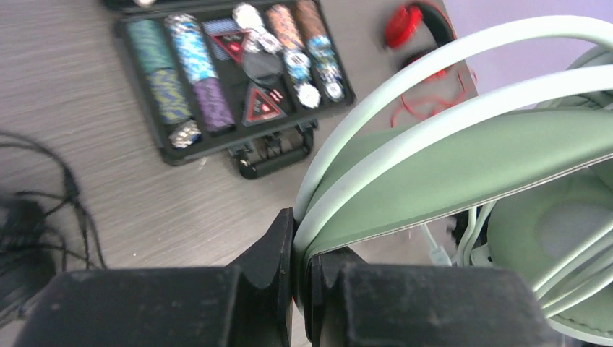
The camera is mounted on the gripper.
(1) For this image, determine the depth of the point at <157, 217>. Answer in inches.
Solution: 17.8 inches.
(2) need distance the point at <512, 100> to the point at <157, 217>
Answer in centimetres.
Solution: 47.0 centimetres.
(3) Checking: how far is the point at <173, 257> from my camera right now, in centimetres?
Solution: 45.5 centimetres.
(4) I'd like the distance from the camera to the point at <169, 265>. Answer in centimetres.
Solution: 45.3 centimetres.
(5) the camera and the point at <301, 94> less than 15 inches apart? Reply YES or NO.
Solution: NO.
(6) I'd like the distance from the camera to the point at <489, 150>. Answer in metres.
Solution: 0.095 metres.
